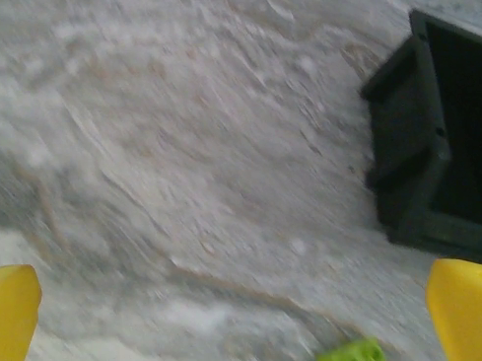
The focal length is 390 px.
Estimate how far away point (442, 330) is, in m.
0.087
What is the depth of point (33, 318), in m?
0.092
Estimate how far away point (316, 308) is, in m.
0.242
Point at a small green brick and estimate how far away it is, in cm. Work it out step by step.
Pixel: (361, 357)
Opposite edges: (316, 357), (384, 357)
Span in the image = 384 - 316 = 68 px
Actual span ≈ 3.8 cm
Depth = focal length × actual span / span in the image = 390 × 3.8 / 68 = 21.8 cm
